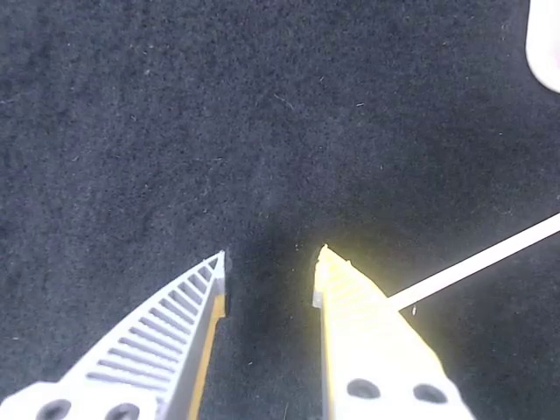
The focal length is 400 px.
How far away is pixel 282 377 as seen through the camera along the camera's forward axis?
0.149 meters

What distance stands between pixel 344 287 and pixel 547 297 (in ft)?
0.344

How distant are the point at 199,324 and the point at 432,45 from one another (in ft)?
0.464

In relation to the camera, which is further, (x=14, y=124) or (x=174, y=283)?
(x=14, y=124)

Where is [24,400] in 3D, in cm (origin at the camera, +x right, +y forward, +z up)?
(-4.5, 7.2, -3.6)

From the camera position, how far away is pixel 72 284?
0.143 metres

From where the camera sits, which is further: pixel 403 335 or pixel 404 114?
pixel 404 114

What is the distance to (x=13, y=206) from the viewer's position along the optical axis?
0.472ft

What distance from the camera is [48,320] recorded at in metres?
0.141

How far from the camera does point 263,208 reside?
0.496 feet

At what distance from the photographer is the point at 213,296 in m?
0.116

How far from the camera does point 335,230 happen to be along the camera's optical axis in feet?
0.504

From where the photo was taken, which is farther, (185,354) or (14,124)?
(14,124)

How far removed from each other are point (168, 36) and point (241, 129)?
0.045m

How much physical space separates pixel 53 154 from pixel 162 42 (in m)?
0.058

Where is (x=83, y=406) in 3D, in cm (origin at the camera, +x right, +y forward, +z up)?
(-3.4, 7.2, -3.7)

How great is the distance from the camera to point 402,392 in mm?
73

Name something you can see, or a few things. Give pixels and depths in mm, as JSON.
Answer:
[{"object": "chopstick", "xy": [491, 257], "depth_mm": 159}]
